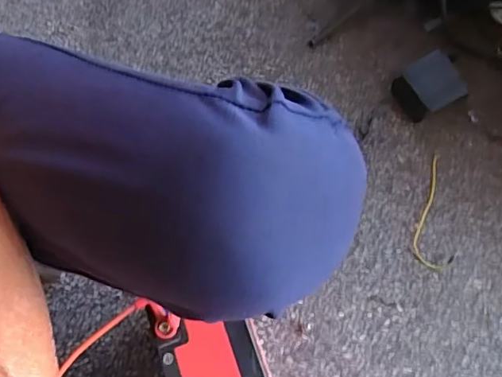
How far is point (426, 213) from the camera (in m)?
0.598
